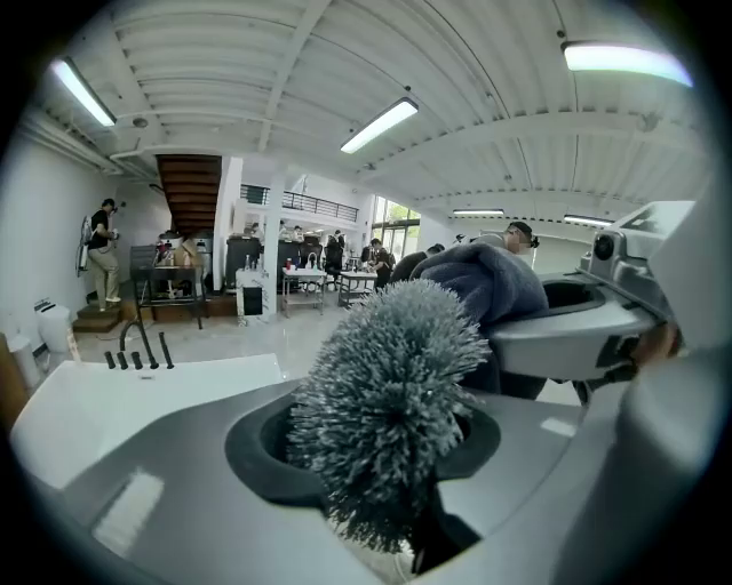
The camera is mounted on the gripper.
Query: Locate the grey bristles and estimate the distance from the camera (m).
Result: <387, 395>, 0.09 meters
